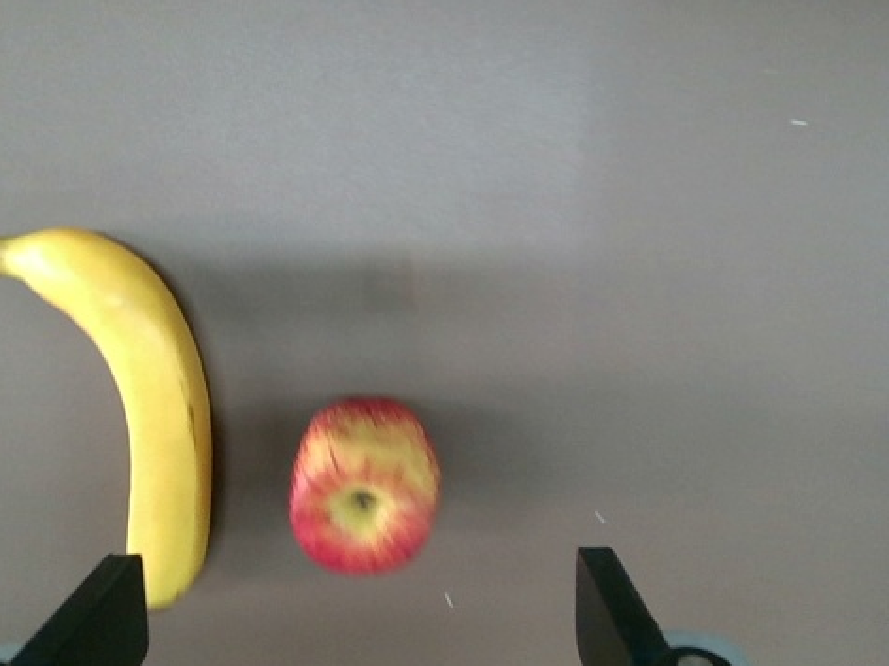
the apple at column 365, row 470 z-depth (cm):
30.7
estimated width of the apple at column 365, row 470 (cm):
6.3
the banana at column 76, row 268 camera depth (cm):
32.1
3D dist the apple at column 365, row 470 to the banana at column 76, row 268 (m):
0.155
